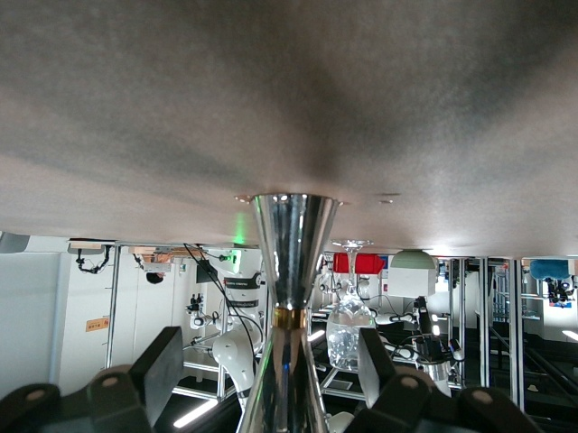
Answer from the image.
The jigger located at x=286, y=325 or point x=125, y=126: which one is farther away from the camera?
The jigger located at x=286, y=325 is farther.
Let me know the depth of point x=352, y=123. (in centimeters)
Around 6.7 cm.
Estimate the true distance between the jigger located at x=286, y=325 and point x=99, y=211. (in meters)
Around 0.174 m.
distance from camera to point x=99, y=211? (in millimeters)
249 mm or so.
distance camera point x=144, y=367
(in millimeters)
Point x=144, y=367 sits about 119 mm away.
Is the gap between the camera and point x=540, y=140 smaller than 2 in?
no
